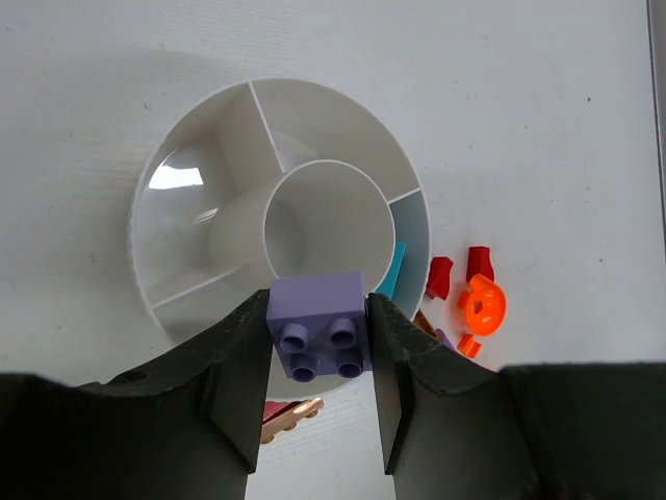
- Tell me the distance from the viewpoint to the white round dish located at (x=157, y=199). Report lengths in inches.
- The depth is 9.1 in.
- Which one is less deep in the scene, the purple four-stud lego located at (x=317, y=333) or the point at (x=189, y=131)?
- That's the purple four-stud lego located at (x=317, y=333).
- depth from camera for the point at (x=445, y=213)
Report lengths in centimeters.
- 35.7 cm, roughly.
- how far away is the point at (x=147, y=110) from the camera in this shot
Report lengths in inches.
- Its depth is about 9.5 in.
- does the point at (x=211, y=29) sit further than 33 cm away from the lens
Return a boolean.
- false
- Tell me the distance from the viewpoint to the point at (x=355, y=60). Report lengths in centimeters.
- Maybe 31.4 cm.
